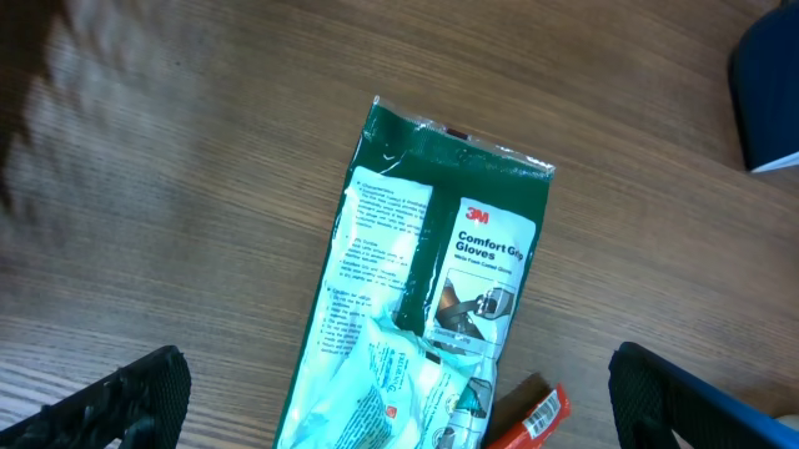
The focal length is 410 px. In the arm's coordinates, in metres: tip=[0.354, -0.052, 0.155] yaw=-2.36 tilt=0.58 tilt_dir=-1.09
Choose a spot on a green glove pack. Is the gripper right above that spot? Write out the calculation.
Green glove pack: at (431, 326)
Where the gripper would land: (351, 304)
Error right in the picture ≈ 0.050 m
Error up in the picture ≈ -0.015 m
Picture right, in the arm's axes = (cos(yaw), sin(yaw)) = (cos(-2.36), sin(-2.36)) = (-0.710, -0.704)
Picture up, in the arm's axes = (-sin(yaw), cos(yaw)) = (0.704, -0.710)
Move = error right × picture right + error up × picture up = 0.050 × (-0.710, -0.704) + (-0.015) × (0.704, -0.710) = (-0.046, -0.025) m
New position = tip + move = (0.354, -0.052) + (-0.046, -0.025) = (0.308, -0.077) m
Distance to move = √((-0.046)² + (-0.025)²) = 0.052 m
Lined up (within 0.02 m)? 0.052 ≥ 0.02, so no
